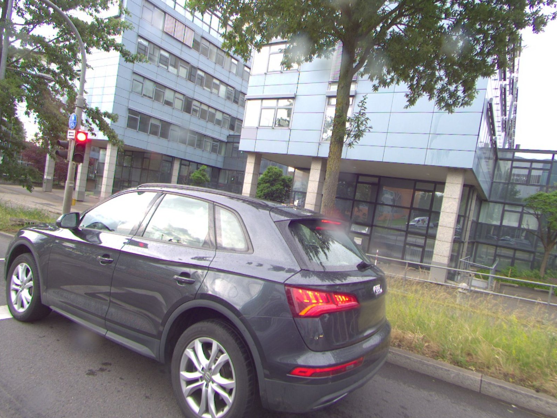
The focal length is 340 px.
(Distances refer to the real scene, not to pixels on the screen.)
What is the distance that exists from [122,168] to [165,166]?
489cm

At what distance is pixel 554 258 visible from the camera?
83.1 ft

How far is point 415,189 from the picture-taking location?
22673 mm

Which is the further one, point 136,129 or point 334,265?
point 136,129

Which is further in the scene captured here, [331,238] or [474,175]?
[474,175]

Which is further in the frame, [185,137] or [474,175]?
[185,137]

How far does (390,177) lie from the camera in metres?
23.6

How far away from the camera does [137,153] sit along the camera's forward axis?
4006 cm

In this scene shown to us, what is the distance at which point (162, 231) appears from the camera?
3.25 metres

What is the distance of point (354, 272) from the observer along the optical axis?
3.21 metres

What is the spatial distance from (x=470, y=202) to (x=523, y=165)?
8678 mm

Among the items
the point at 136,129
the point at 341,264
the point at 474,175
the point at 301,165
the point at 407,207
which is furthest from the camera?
the point at 136,129

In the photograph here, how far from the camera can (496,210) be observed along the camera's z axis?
27649 millimetres

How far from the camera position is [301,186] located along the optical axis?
29.1m

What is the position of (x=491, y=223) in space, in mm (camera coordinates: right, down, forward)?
(17336, 1176, 27769)

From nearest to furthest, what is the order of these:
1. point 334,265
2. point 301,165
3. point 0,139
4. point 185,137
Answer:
point 334,265, point 0,139, point 301,165, point 185,137

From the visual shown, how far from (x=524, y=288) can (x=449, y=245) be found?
18.7 ft

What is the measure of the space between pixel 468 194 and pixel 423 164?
8273 mm

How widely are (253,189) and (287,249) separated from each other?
69.0 ft

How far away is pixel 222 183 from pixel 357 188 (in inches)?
933

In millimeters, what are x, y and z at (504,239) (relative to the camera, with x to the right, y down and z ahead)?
(18015, 2370, 27138)

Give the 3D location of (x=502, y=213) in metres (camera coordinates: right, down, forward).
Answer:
(17.98, 0.35, 27.46)

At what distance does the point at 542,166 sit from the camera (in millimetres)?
26188
